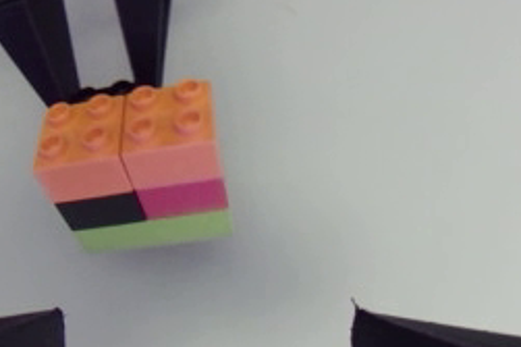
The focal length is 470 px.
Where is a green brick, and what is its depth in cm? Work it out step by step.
Position in the image: (206, 225)
Opposite edges: (81, 243), (229, 222)
Apparent size = sqrt((229 - 81)^2 + (243 - 222)^2) = 149 px
Actual size: about 6.0 cm
Distance = focal length * actual size / apparent size = 470 * 6.0 / 149 = 18.9 cm
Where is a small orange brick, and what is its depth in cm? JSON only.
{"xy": [171, 142], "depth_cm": 15.0}
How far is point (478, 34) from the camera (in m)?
0.29
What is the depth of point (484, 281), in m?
0.21
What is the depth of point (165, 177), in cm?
15.9
